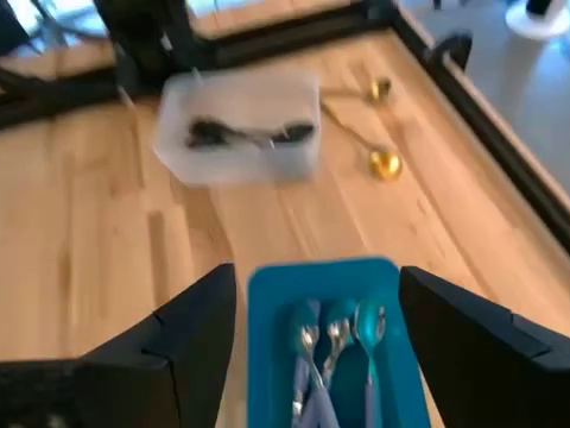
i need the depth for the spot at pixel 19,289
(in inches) Depth: 16.4 in.
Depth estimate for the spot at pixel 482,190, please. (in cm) About 42.4 cm from the camera.
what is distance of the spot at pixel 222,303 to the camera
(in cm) The depth is 8.6 cm.
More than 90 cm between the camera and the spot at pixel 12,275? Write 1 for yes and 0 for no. 0
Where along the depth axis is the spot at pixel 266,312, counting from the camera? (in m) About 0.374 m.
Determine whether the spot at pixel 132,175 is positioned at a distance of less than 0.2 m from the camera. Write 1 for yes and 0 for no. 0
